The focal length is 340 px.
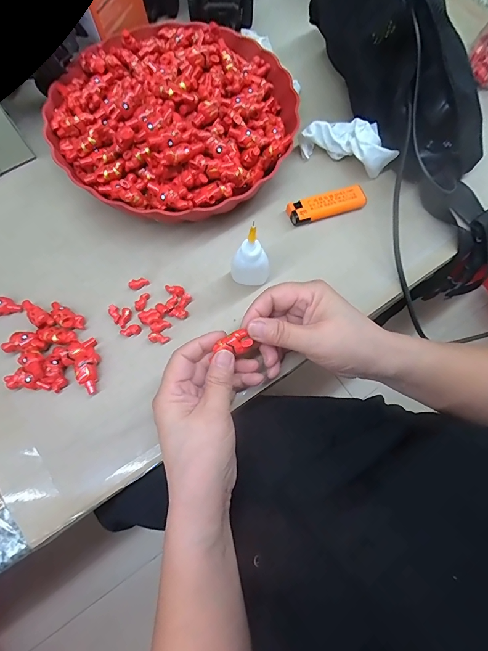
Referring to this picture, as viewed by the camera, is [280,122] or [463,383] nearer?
[463,383]

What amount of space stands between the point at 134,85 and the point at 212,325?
225mm

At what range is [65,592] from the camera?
942 mm

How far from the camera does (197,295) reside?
327 millimetres

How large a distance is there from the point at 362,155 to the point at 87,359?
0.326m

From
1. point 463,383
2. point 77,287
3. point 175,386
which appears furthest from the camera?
point 77,287

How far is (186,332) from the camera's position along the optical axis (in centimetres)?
31.7

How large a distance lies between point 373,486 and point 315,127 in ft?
1.125

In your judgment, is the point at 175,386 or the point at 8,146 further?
the point at 8,146

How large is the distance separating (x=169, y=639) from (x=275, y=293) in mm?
243

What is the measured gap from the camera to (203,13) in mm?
418

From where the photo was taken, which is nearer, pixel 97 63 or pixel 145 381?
pixel 145 381

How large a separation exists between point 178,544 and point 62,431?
0.450 feet

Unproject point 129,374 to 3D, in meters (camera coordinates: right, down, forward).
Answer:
(-0.101, 0.043, 0.304)

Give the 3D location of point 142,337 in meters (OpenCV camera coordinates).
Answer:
(-0.093, 0.011, 0.314)

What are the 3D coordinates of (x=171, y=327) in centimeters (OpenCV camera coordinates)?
(-6.6, 0.2, 31.6)

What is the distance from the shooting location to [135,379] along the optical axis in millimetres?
304

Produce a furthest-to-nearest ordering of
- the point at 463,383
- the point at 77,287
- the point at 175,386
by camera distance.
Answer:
1. the point at 77,287
2. the point at 463,383
3. the point at 175,386

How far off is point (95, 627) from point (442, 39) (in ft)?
4.543

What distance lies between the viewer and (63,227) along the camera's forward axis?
346 millimetres

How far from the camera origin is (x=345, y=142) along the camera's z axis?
1.162 feet

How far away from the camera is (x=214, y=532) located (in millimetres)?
233

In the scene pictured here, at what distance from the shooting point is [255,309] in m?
0.275
